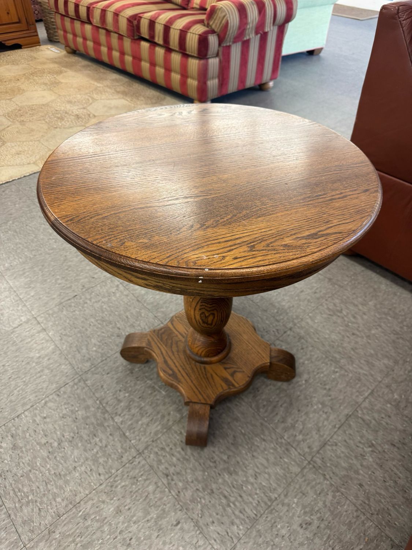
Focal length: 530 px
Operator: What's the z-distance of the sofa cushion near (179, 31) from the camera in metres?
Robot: 3.00
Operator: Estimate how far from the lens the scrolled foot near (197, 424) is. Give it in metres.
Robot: 1.50
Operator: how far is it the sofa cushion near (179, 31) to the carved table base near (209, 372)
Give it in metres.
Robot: 2.18
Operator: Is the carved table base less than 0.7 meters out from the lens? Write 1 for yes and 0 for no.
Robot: 0
